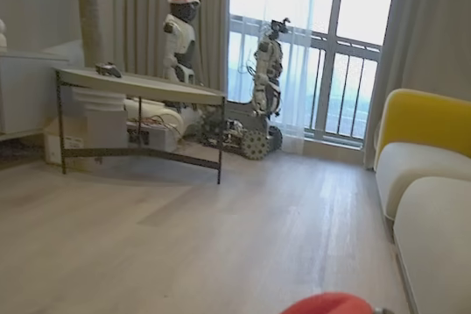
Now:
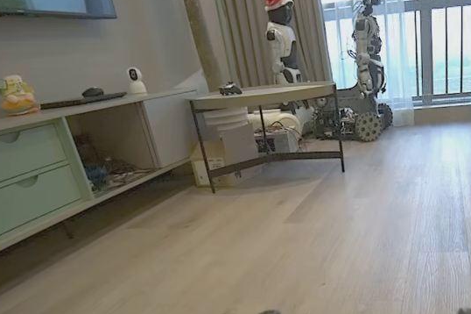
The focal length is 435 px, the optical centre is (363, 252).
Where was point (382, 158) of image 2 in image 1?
[262, 179]
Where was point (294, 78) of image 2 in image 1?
[186, 77]
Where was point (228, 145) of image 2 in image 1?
[92, 127]
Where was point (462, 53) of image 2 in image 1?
[357, 101]
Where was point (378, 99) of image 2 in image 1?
[270, 121]
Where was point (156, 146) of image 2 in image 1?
[3, 109]
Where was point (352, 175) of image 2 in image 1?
[227, 189]
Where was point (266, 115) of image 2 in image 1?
[146, 105]
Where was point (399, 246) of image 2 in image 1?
[256, 270]
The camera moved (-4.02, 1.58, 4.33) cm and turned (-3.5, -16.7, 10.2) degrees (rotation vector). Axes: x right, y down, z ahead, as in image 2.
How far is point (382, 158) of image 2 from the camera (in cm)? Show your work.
In image 1: (262, 179)
Lens distortion: small
Without the rotation = (262, 179) rotated by (3.5, 16.7, -10.2) degrees = (376, 161)
Shift in x = 376 − 382 = -6 px, too small to triangulate
Depth ≈ 262.3 cm
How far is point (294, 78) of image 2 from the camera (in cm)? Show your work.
In image 1: (186, 77)
Lens distortion: small
Without the rotation = (186, 77) rotated by (3.5, 16.7, -10.2) degrees = (290, 82)
Shift in x = 290 − 294 = -4 px, too small to triangulate
Depth ≈ 316.4 cm
